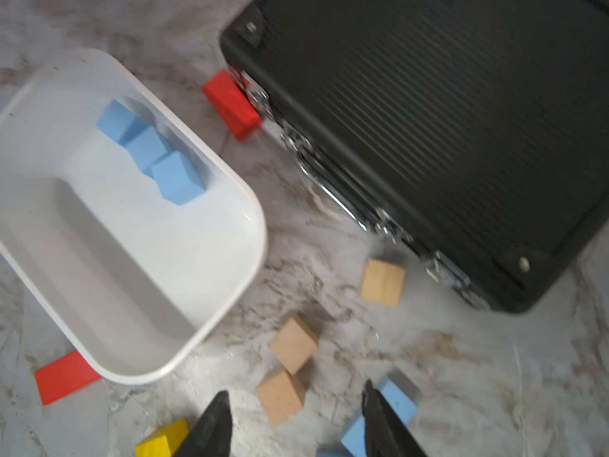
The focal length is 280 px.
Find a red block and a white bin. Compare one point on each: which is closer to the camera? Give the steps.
Red block: at (68, 373), depth ≈ 23.7 cm
White bin: at (135, 268), depth ≈ 26.8 cm
Depths: 23.7 < 26.8
Closer: red block
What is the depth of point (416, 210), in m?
0.191
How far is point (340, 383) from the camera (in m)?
0.241
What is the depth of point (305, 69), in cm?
21.1
